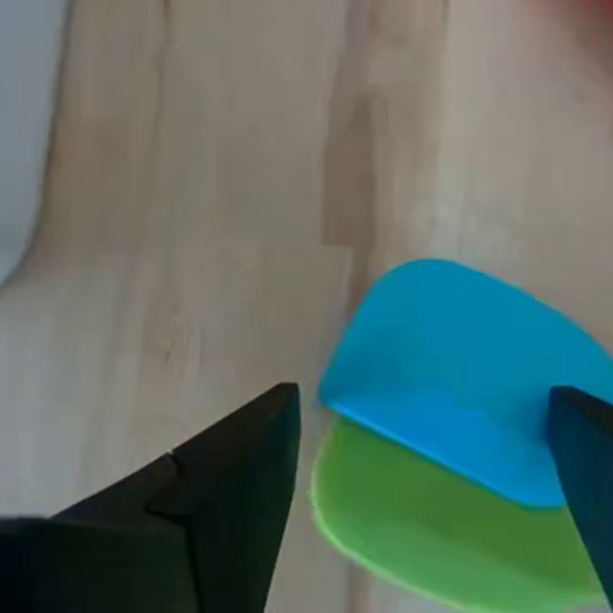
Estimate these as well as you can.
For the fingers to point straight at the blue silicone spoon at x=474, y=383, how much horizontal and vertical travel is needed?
0.9 cm to the right and 0.5 cm up.
